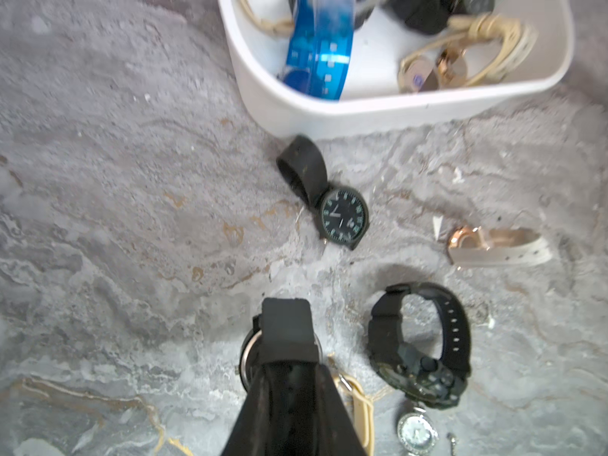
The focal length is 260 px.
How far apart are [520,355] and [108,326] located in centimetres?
32.2

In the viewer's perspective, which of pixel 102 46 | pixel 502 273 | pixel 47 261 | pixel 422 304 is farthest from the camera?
pixel 502 273

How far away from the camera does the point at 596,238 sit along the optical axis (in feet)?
0.899

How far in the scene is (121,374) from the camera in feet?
0.476

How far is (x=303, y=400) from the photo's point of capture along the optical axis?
8.1 centimetres

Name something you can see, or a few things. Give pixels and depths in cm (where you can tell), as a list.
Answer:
- black-dial watch (344, 215): 18.7 cm
- black digital watch (418, 346)

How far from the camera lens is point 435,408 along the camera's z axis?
0.164 meters

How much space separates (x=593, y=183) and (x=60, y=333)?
0.477m

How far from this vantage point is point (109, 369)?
14.4cm

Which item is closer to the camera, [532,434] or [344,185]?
[344,185]

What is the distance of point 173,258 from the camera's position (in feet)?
0.524

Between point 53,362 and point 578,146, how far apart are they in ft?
1.564

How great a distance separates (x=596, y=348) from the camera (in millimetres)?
257

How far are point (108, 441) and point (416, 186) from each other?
26.5 centimetres

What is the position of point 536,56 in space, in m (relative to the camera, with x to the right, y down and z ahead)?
(0.167, -0.115, 0.193)

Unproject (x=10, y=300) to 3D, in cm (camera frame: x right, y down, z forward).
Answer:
(-16.2, 3.7, 13.4)

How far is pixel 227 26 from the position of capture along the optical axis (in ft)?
0.385

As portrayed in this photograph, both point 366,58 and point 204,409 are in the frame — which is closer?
point 204,409
